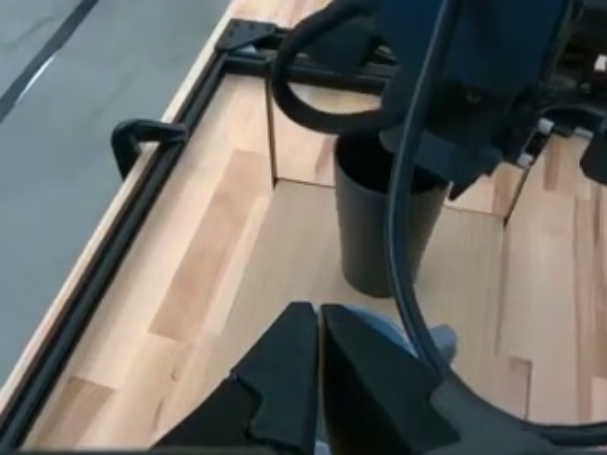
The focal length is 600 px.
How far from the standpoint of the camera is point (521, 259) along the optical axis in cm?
53.7

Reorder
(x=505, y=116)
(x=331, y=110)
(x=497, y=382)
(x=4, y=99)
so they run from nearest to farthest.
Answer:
(x=505, y=116) < (x=497, y=382) < (x=331, y=110) < (x=4, y=99)

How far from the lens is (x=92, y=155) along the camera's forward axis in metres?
1.809

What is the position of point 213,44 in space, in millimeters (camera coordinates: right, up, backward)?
(-109, 220, -710)

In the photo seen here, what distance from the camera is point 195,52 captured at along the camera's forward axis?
6.927ft

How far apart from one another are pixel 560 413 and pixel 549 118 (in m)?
0.261

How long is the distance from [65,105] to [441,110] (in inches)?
76.81

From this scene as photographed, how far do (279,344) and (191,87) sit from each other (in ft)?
2.030

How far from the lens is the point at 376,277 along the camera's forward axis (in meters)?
0.450

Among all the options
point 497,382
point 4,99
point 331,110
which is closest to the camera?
point 497,382

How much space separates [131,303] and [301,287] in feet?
0.518

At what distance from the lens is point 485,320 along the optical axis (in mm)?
454

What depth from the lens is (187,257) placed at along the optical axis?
545 mm

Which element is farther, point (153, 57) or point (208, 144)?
point (153, 57)

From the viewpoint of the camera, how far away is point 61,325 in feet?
1.608

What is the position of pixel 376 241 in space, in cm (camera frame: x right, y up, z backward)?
(5.0, -0.9, -41.5)

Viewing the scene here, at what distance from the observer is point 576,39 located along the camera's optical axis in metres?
0.542

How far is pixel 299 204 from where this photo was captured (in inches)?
20.57

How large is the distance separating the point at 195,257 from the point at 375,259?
189 mm

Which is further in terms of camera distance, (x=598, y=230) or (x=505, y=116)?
(x=598, y=230)

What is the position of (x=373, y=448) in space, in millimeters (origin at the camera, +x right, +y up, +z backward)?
(8, -26, -71)

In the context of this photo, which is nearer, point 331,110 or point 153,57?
point 331,110

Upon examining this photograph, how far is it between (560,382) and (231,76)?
1.542ft
